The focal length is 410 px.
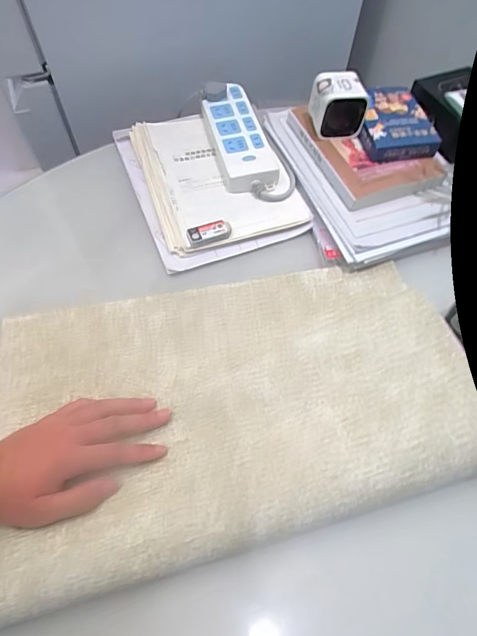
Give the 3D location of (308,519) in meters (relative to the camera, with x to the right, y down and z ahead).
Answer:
(0.060, 0.173, 0.348)

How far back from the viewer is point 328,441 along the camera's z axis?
37.5 cm

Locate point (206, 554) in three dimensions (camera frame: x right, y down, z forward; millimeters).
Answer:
(-27, 197, 339)

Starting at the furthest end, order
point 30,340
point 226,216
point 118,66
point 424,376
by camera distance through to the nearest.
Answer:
point 118,66, point 226,216, point 30,340, point 424,376

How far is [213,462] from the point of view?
1.247 ft

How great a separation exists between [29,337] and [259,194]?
0.352m

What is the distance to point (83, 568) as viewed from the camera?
33.1 cm

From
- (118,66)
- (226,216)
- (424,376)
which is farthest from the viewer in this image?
(118,66)

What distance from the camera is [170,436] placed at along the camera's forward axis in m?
0.404

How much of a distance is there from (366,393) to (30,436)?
0.319 m

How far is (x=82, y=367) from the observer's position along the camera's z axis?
0.460 m

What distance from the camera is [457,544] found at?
1.212ft

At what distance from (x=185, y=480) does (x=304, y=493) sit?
10.8 centimetres

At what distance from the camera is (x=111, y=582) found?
0.330 metres

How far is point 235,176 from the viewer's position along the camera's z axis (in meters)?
0.577

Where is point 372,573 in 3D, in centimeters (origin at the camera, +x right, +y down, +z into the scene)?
(12.2, 23.5, 37.3)

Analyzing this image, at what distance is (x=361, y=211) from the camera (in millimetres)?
547

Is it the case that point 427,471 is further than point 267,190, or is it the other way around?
point 267,190

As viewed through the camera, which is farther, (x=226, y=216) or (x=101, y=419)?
(x=226, y=216)

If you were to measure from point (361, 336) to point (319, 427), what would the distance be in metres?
0.107

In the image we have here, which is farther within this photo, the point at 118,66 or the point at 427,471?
the point at 118,66

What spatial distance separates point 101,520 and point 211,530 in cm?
9.9

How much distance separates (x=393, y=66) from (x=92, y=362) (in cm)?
90.3
